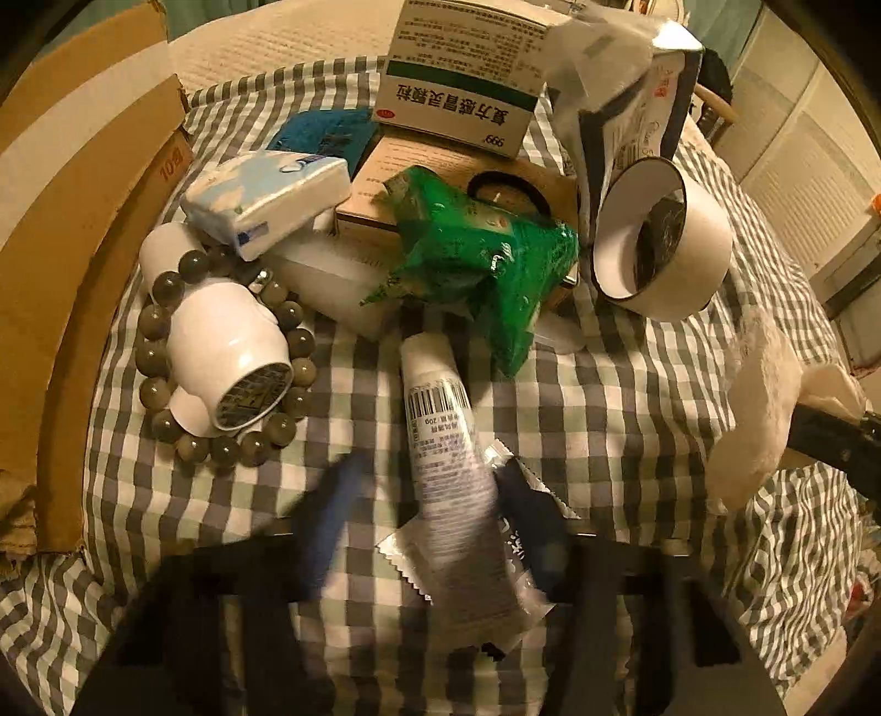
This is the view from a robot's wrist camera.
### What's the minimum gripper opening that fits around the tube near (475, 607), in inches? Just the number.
1.0

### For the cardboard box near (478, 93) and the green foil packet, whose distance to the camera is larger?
cardboard box

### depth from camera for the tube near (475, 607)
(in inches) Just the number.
3.8

